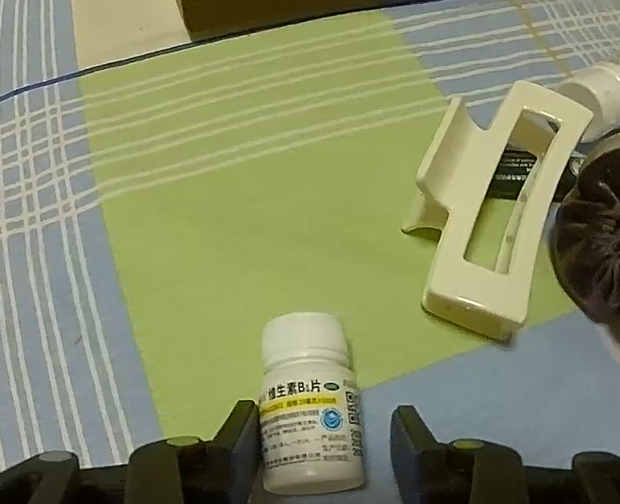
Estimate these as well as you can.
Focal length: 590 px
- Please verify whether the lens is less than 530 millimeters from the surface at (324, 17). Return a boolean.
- True
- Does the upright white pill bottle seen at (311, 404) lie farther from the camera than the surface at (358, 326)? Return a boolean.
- False
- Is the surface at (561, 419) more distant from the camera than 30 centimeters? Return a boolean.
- False
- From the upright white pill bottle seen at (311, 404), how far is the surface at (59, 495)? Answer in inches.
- That's roughly 3.1 inches.
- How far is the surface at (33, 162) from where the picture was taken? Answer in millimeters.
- 211 millimeters or so.
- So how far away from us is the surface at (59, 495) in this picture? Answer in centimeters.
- About 7.6 centimeters from the camera.
